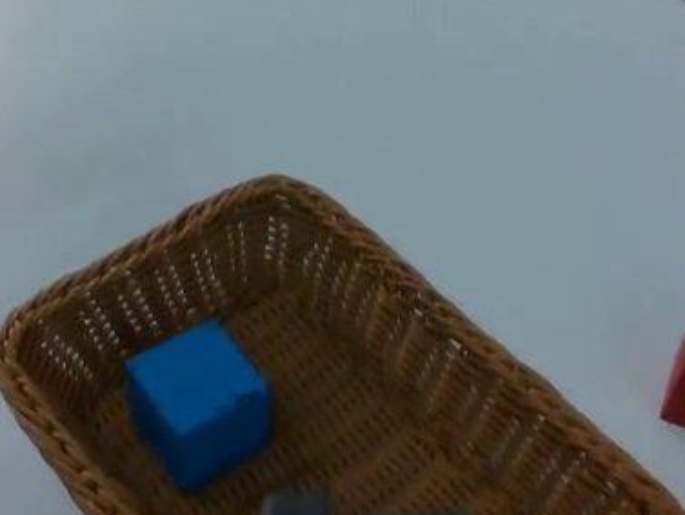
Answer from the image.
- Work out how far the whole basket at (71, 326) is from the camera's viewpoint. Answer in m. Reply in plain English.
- The whole basket at (71, 326) is at a depth of 0.539 m.
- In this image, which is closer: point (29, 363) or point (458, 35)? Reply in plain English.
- Comparing point (29, 363) with point (458, 35), the nearer to the camera is point (29, 363).
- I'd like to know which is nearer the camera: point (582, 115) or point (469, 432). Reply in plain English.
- Comparing point (582, 115) and point (469, 432), the smaller distance from the camera belongs to point (469, 432).
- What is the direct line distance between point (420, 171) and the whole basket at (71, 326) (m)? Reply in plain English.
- The direct distance between point (420, 171) and the whole basket at (71, 326) works out to 0.247 m.
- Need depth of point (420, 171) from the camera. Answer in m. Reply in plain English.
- Along the camera's viewing axis, point (420, 171) is 0.684 m out.
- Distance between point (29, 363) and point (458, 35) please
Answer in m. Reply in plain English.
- The distance from point (29, 363) to point (458, 35) is 0.395 m.
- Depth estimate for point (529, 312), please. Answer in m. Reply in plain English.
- Along the camera's viewing axis, point (529, 312) is 0.617 m out.
